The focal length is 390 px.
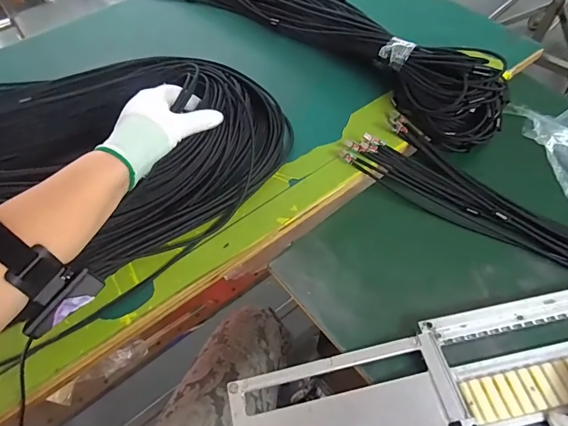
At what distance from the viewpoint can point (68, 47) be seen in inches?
27.80

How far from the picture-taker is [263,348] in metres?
0.62

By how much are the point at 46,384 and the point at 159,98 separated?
1.003 ft

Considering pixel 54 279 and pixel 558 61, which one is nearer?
pixel 54 279

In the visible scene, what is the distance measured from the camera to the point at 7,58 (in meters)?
0.67

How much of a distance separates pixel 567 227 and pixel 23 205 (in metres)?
0.58

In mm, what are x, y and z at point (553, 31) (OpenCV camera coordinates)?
(1167, -793, 1736)

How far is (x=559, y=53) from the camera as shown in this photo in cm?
178.1

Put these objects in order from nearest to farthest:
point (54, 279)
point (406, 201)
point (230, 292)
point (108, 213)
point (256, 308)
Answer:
point (54, 279) → point (108, 213) → point (406, 201) → point (256, 308) → point (230, 292)

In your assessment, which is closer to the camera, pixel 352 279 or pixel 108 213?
pixel 108 213

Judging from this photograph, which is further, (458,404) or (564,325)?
(564,325)

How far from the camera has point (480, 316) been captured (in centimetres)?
40.9

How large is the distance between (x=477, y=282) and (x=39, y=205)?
0.44 meters

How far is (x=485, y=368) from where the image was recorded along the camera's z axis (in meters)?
0.39

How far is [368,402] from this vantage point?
1.240 ft

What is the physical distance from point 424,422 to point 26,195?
392mm

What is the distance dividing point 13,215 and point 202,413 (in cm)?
34.9

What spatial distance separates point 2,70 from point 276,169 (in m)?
0.57

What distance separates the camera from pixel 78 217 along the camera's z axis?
0.33 m

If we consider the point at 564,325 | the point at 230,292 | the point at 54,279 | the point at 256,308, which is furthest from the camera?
the point at 230,292

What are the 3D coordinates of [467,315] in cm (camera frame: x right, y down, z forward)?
(18.1, 10.1, 41.0)

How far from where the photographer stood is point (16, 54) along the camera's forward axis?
2.222 ft

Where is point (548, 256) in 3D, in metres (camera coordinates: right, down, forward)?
(0.289, 0.047, 0.455)
